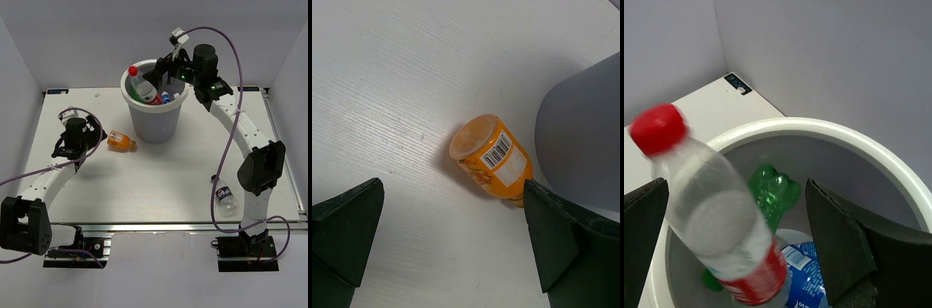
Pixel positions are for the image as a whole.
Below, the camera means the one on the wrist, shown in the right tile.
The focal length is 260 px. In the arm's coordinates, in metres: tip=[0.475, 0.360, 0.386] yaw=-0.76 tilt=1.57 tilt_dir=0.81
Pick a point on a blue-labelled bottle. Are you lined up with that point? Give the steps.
Blue-labelled bottle: pixel (806, 277)
Spot straight below the gripper: (744, 222)
Gap right in the image ≈ 0.059 m
Gap up in the image ≈ -0.006 m
Image right, in the arm's axes = (cos(yaw), sin(yaw)) = (cos(-0.76), sin(-0.76)) = (0.725, -0.689)
Image up, in the arm's axes = (-sin(yaw), cos(yaw)) = (0.689, 0.725)
Move = gap right × image right + gap up × image up = 0.059 × (0.725, -0.689) + (-0.006) × (0.689, 0.725) = (0.039, -0.045) m
Target = tip + move = (0.475, 0.360) + (0.039, -0.045) = (0.514, 0.315) m
Distance to move = √(0.039² + (-0.045)²) = 0.060 m
Lined up (within 0.02 m)? 0.060 ≥ 0.02, so no
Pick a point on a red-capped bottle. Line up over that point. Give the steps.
Red-capped bottle: pixel (715, 217)
Spot straight below the gripper: (744, 222)
Gap right in the image ≈ -0.018 m
Gap up in the image ≈ -0.002 m
Image right, in the arm's axes = (cos(yaw), sin(yaw)) = (cos(-0.76), sin(-0.76)) = (0.725, -0.689)
Image up, in the arm's axes = (-sin(yaw), cos(yaw)) = (0.689, 0.725)
Move = gap right × image right + gap up × image up = -0.018 × (0.725, -0.689) + (-0.002) × (0.689, 0.725) = (-0.014, 0.011) m
Target = tip + move = (0.475, 0.360) + (-0.014, 0.011) = (0.461, 0.371) m
Distance to move = √((-0.014)² + 0.011²) = 0.018 m
Lined up before the move (within 0.02 m)? 0.018 < 0.02, so yes
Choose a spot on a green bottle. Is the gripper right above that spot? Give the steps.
Green bottle: pixel (775, 191)
Spot straight below the gripper: (744, 222)
Gap right in the image ≈ 0.029 m
Gap up in the image ≈ 0.081 m
Image right, in the arm's axes = (cos(yaw), sin(yaw)) = (cos(-0.76), sin(-0.76)) = (0.725, -0.689)
Image up, in the arm's axes = (-sin(yaw), cos(yaw)) = (0.689, 0.725)
Move = gap right × image right + gap up × image up = 0.029 × (0.725, -0.689) + 0.081 × (0.689, 0.725) = (0.077, 0.039) m
Target = tip + move = (0.475, 0.360) + (0.077, 0.039) = (0.552, 0.399) m
Distance to move = √(0.077² + 0.039²) = 0.086 m
Lined up (within 0.02 m)? 0.086 ≥ 0.02, so no
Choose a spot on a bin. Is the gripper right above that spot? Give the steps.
Bin: pixel (878, 158)
Spot straight below the gripper: (744, 222)
Gap right in the image ≈ 0.130 m
Gap up in the image ≈ 0.077 m
Image right, in the arm's axes = (cos(yaw), sin(yaw)) = (cos(-0.76), sin(-0.76)) = (0.725, -0.689)
Image up, in the arm's axes = (-sin(yaw), cos(yaw)) = (0.689, 0.725)
Move = gap right × image right + gap up × image up = 0.130 × (0.725, -0.689) + 0.077 × (0.689, 0.725) = (0.147, -0.034) m
Target = tip + move = (0.475, 0.360) + (0.147, -0.034) = (0.622, 0.326) m
Distance to move = √(0.147² + (-0.034)²) = 0.151 m
Lined up (within 0.02 m)? 0.151 ≥ 0.02, so no
